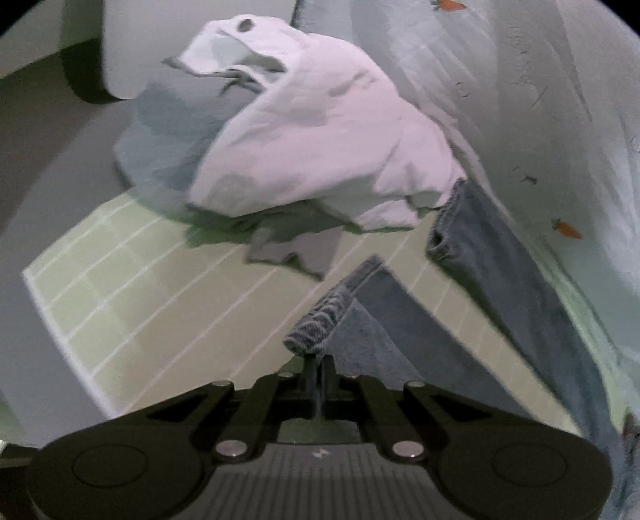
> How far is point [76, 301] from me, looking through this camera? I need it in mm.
178 mm.
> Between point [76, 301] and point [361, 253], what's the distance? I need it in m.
0.270 m.
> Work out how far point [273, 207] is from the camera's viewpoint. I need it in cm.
24.8 cm.
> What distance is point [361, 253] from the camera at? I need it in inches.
11.9 in.
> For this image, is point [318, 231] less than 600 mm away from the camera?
Yes.
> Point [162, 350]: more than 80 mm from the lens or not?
Yes.
